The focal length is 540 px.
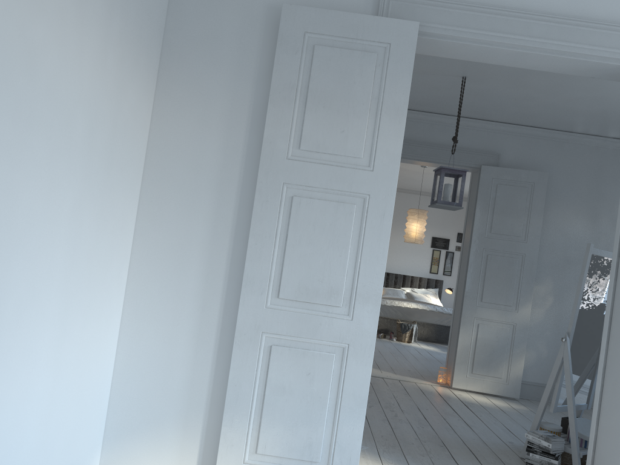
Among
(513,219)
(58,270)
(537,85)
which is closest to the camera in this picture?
(58,270)

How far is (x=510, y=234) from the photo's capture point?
5.52 metres

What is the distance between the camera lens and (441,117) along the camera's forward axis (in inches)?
220

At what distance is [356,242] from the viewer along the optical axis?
256 cm

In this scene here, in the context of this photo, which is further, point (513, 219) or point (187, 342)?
point (513, 219)

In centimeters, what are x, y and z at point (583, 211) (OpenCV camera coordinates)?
(289, -33, 566)

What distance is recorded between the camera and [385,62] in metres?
2.58

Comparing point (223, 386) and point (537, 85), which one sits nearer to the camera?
point (223, 386)

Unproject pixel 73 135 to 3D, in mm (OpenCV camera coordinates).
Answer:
(-824, -373, 1871)

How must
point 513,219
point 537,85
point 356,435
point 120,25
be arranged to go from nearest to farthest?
point 120,25 < point 356,435 < point 537,85 < point 513,219

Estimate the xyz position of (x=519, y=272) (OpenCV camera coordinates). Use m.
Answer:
(2.15, 0.31, 5.50)

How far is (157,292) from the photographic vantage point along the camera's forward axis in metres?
2.63

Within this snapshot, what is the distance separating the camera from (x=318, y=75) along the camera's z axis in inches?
102

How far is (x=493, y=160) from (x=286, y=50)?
3.68 meters

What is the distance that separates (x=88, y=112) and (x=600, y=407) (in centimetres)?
288

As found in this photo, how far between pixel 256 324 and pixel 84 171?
1.04 metres

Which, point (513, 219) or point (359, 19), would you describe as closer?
point (359, 19)

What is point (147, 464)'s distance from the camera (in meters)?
2.61

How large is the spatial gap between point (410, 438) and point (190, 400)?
1790 mm

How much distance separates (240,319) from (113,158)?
92 centimetres

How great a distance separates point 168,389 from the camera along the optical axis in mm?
2615

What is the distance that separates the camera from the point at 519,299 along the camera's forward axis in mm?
5478

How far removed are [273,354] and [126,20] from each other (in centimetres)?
159
